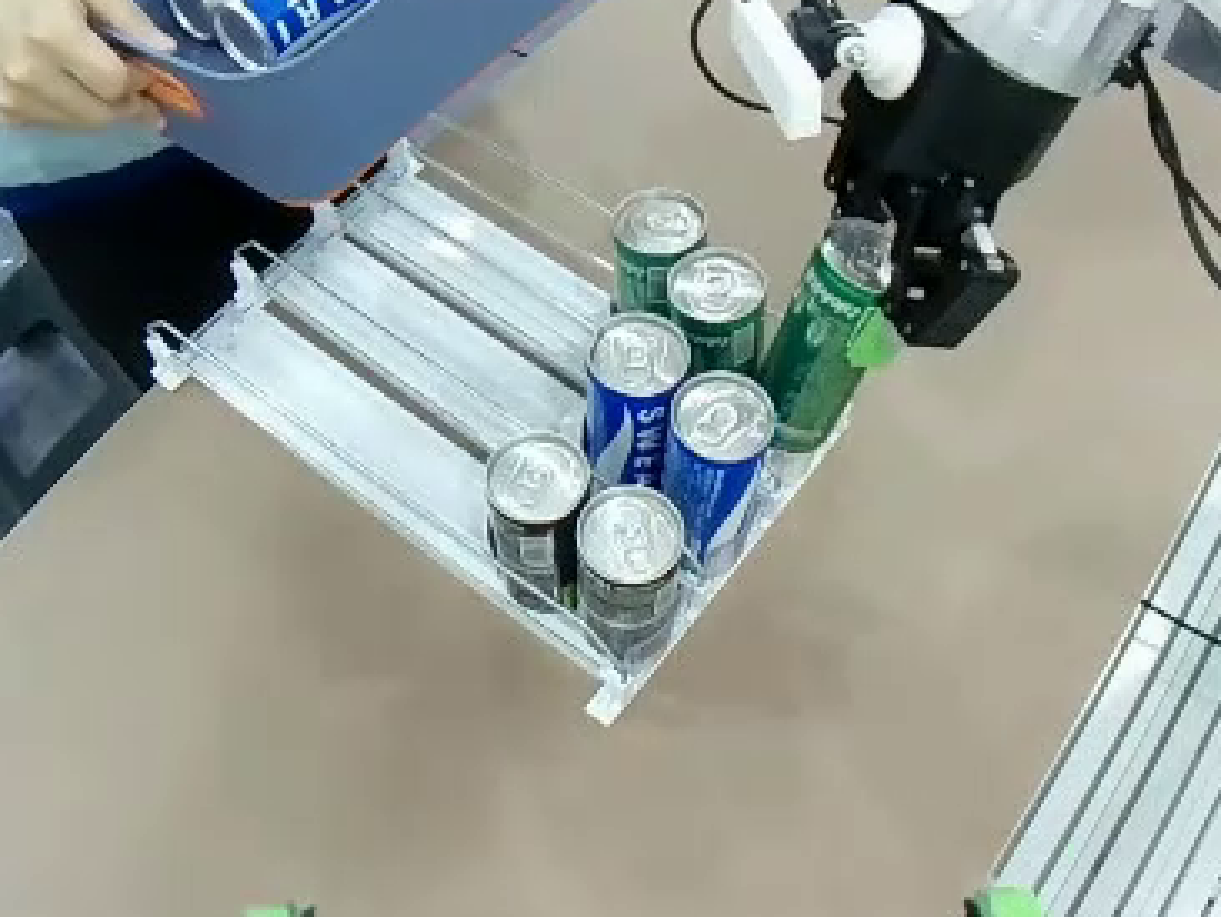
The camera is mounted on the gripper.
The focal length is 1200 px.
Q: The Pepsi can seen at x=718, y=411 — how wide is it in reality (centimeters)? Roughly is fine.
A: 5 cm.
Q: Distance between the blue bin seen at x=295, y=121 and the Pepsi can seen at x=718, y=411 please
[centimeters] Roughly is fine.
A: 26 cm.
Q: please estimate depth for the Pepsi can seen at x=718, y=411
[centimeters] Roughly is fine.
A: 59 cm.
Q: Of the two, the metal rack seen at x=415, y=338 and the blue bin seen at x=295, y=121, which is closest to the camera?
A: The blue bin.
